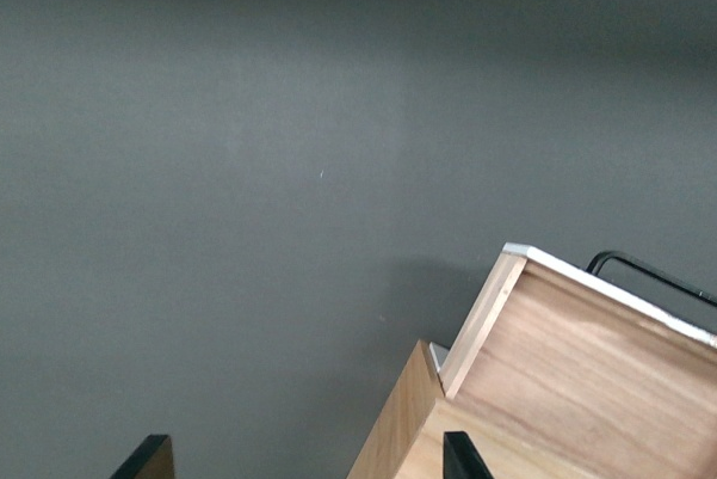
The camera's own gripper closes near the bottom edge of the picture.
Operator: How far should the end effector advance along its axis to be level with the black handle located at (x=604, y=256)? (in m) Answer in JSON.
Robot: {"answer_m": 0.28}
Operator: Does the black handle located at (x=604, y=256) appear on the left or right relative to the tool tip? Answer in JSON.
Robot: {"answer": "right"}
